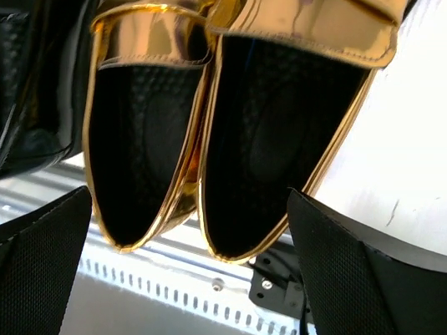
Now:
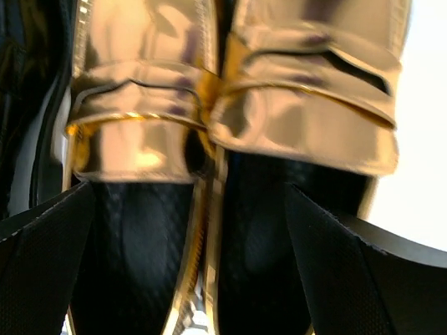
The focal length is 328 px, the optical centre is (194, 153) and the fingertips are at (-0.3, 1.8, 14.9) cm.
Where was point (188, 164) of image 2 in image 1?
[190, 53]
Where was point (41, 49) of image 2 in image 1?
out of view
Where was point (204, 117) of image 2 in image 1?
[210, 10]
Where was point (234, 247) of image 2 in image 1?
[240, 149]
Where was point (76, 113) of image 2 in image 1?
[100, 7]
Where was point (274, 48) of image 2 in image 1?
out of view
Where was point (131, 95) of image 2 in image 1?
out of view
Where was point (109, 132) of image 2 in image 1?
[124, 22]
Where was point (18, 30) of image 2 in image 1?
out of view
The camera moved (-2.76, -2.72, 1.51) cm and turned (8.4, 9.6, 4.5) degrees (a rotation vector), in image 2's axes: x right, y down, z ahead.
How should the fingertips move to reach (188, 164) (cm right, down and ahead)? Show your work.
Match in image 1: (190, 53)
Lens distortion: small
With the camera's turn undone = (190, 53) rotated by (-8.4, -9.6, -4.5) degrees = (129, 105)
Disparity in x = 129 - 188 = -59 px
Pixels from centre = 129 - 194 = -65 px
Depth = (focal length * move right - pixels from centre * move ahead) / disparity = (328 * (-2.76) - (-65) * 1.51) / (-59) = (-905.28 - (-98.15)) / (-59) = -807.13 / (-59) = 13.7 cm
Right of the camera = (x - centre x) * depth / focal length = (188 - 194) * 13.7 / 328 = -0.3 cm
Down from the camera = (y - centre y) * depth / focal length = (164 - 153) * 13.7 / 328 = 0.5 cm
Offset = (right, down, depth) - fingertips = (-0.3, 0.5, 13.7) - (-0.3, 1.8, 14.9) = (0.0, -1.3, -1.2) cm
Would closing now pinch that exact spot? maybe
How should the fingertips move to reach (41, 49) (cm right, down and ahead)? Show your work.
Match in image 1: out of view, so can't triangulate
Estimated depth ≈ 19.7 cm
Right of the camera = (x - centre x) * depth / focal length = (41 - 194) * 19.7 / 328 = -9.2 cm
Down from the camera = (y - centre y) * depth / focal length = (49 - 153) * 19.7 / 328 = -6.2 cm
Offset = (right, down, depth) - fingertips = (-9.2, -6.2, 19.7) - (-0.3, 1.8, 14.9) = (-8.9, -8.0, 4.8) cm
Would closing now pinch that exact spot? no
